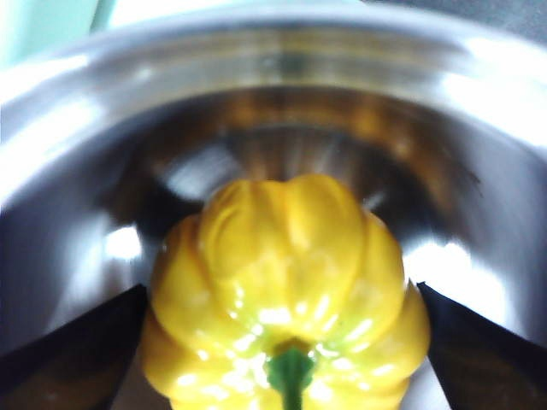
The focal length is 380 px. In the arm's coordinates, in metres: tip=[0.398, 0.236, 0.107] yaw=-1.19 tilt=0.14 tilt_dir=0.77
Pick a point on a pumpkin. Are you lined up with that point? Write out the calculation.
Pumpkin: at (287, 290)
Going straight down, the gripper lands at: (283, 296)
Error right in the image ≈ 0.001 m
Error up in the image ≈ 0.020 m
Image right, in the arm's axes = (cos(yaw), sin(yaw)) = (cos(-1.19), sin(-1.19)) = (0.372, -0.928)
Image up, in the arm's axes = (-sin(yaw), cos(yaw)) = (0.928, 0.372)
Move = error right × image right + error up × image up = 0.001 × (0.372, -0.928) + 0.020 × (0.928, 0.372) = (0.019, 0.007) m
New position = tip + move = (0.398, 0.236) + (0.019, 0.007) = (0.417, 0.243) m
Length of the move = √(0.019² + 0.007²) = 0.02025 m
Lined up (within 0.02 m)? 0.02025 ≥ 0.02, so no
